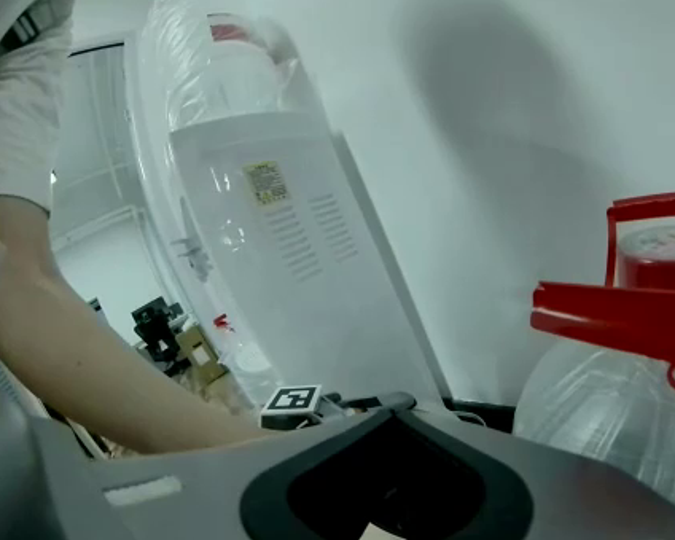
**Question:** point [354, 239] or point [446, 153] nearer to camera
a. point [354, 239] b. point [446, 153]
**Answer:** b

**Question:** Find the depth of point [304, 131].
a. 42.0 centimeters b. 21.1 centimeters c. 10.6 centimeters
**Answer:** a

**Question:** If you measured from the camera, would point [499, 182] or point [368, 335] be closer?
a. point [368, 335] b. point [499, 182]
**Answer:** b

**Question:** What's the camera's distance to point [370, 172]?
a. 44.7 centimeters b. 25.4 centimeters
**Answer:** a

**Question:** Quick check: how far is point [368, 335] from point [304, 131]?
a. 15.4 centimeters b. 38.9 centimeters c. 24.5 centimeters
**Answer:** b

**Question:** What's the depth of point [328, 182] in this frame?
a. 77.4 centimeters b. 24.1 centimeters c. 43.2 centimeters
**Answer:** c

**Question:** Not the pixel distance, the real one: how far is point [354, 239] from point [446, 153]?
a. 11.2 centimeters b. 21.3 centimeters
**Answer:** b

